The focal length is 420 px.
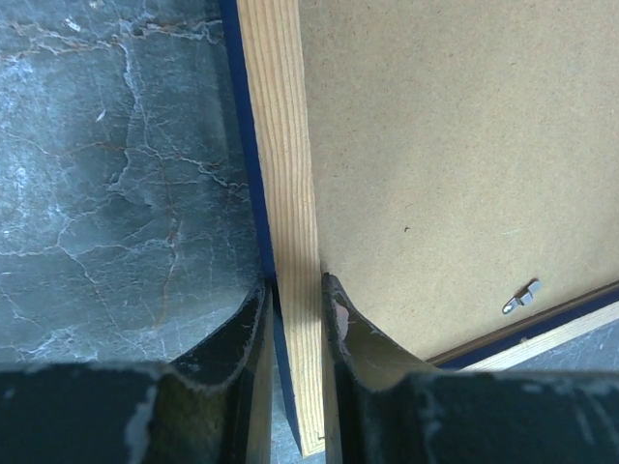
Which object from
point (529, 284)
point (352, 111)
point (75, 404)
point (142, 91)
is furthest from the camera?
point (529, 284)

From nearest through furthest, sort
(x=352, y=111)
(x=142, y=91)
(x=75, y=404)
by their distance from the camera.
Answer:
1. (x=75, y=404)
2. (x=142, y=91)
3. (x=352, y=111)

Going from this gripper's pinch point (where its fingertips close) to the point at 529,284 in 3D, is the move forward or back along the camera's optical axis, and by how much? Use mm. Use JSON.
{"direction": "forward", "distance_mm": 57}

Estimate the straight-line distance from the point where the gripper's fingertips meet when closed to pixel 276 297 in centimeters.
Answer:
1.3

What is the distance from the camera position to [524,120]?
15.9 cm

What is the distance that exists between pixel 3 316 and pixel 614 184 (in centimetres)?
25.1

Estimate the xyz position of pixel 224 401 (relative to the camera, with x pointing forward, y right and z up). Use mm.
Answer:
(44, -9, -18)

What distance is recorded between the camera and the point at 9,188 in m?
0.109

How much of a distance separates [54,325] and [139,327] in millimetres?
26

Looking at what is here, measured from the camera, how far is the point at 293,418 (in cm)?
17.2

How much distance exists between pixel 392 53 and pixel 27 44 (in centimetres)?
9.8

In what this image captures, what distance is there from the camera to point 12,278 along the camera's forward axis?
119 millimetres

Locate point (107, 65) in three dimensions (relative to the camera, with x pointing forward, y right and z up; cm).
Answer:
(10.6, -5.2, 4.3)

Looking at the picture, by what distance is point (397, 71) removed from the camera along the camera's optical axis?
13.2 cm

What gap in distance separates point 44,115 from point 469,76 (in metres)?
0.130

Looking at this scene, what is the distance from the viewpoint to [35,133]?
4.16 inches

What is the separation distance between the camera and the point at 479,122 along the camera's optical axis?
15.2cm

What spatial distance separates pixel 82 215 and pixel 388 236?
103mm

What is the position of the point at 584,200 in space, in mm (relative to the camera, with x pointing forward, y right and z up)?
(194, 127, 15)

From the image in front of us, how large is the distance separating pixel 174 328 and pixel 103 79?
3.32 inches

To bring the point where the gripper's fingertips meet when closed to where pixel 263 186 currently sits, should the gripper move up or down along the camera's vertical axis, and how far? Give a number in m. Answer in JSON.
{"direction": "up", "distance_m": 0.033}

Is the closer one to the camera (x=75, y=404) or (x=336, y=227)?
(x=75, y=404)

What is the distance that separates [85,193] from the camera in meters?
0.117

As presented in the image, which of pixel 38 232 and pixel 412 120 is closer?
pixel 38 232

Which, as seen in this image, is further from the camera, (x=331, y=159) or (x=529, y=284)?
(x=529, y=284)

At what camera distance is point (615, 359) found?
1.001 ft

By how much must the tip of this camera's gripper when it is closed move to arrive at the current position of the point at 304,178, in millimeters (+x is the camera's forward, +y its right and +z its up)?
(-20, 2, 36)
